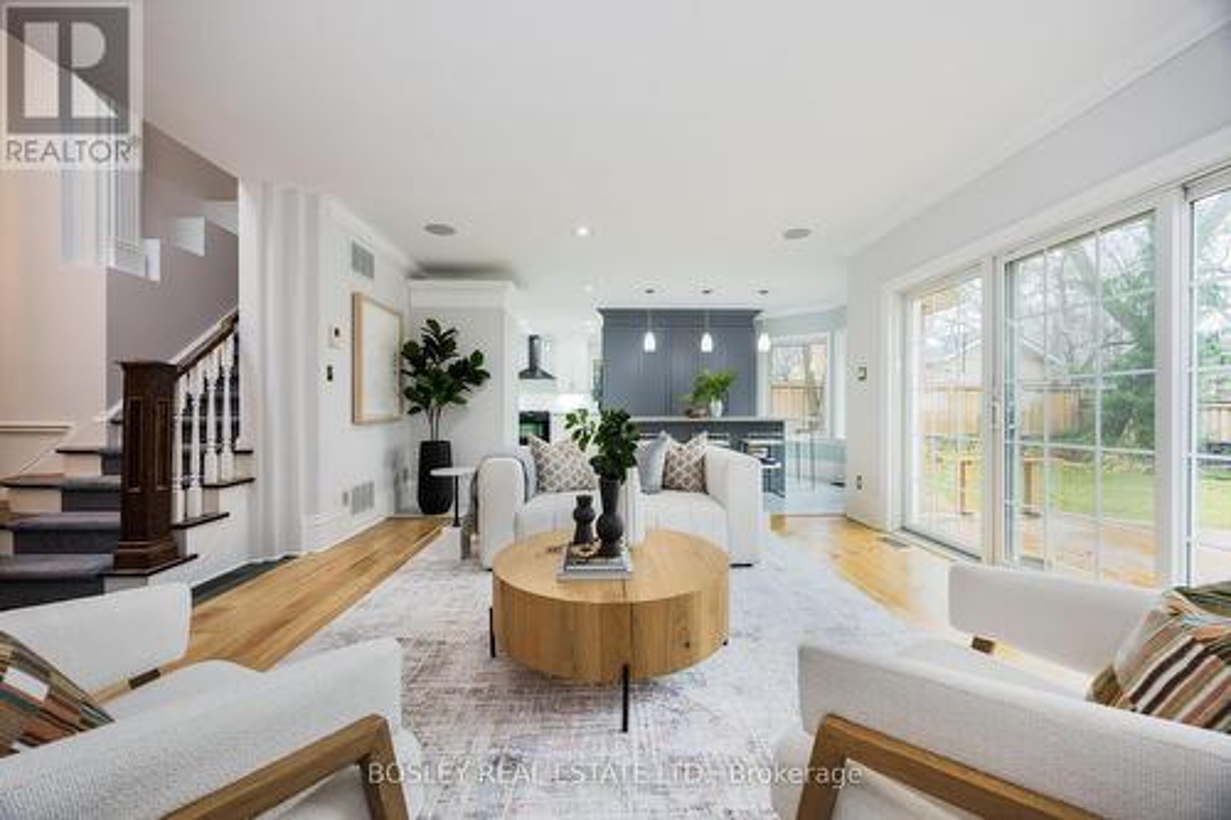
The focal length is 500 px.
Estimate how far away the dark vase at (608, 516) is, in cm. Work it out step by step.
Edges: (609, 477), (609, 558)
Actual span: about 33.2 cm
Span in pixels = 558 - 477 = 81 px
Depth = focal length * actual span / span in pixels = 500 * 33.2 / 81 = 204.9 cm
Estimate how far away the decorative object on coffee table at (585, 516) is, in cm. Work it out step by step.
Edges: (584, 493), (583, 544)
Actual span: about 22.3 cm
Span in pixels = sqrt((584 - 583)^2 + (544 - 493)^2) = 51 px
Depth = focal length * actual span / span in pixels = 500 * 22.3 / 51 = 218.6 cm
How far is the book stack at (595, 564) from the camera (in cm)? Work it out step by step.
Edges: (560, 565), (632, 564)
Actual span: about 27.1 cm
Span in pixels = sqrt((632 - 560)^2 + (565 - 564)^2) = 72 px
Depth = focal length * actual span / span in pixels = 500 * 27.1 / 72 = 188.2 cm
